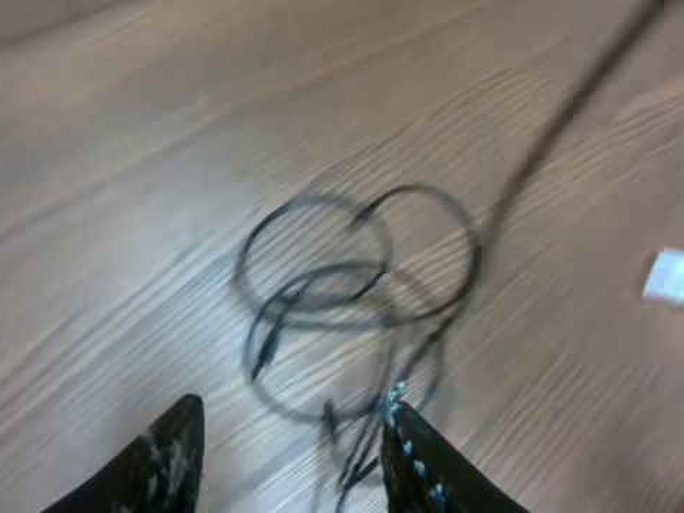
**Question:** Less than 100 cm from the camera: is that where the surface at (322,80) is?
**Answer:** Yes

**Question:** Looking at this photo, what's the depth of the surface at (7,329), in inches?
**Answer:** About 13.6 in.

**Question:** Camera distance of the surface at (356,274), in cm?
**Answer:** The camera is 44.7 cm from the surface at (356,274).

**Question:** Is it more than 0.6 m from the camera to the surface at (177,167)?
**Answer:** No

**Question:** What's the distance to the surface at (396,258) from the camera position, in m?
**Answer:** Close to 0.464 m.

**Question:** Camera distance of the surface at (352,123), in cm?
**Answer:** About 49.1 cm.

